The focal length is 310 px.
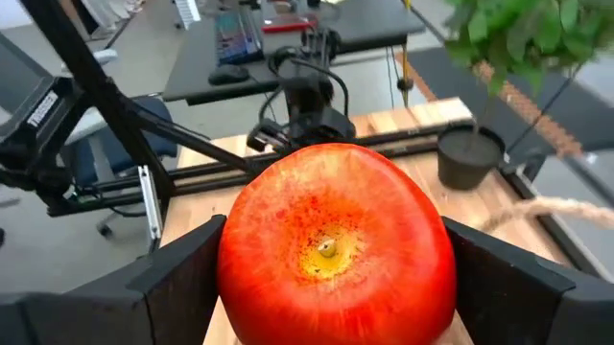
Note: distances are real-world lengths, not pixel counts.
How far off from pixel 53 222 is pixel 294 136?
1970mm

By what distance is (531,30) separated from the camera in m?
0.33

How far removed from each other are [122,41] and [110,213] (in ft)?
8.18

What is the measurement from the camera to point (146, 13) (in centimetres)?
396.2

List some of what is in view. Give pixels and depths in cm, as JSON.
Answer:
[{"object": "red apple", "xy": [334, 244], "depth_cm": 8.2}]

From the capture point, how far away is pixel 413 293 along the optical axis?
7.4 cm

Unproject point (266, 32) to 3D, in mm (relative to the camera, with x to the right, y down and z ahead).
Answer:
(-116, -434, 944)

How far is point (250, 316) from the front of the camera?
0.08 meters

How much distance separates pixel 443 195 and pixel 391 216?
60.7 cm

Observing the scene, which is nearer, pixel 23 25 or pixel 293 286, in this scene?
pixel 293 286

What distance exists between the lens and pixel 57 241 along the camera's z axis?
66.12 inches

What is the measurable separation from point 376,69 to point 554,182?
1.50 meters

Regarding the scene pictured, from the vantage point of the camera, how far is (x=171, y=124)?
60.2 centimetres

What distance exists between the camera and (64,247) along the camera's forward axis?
5.409 ft

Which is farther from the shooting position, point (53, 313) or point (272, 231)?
point (272, 231)

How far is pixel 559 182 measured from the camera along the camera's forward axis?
1617 mm

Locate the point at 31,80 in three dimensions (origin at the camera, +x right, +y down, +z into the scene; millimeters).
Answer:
(-1075, -371, 1209)

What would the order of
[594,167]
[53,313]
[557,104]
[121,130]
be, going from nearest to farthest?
[53,313]
[121,130]
[594,167]
[557,104]
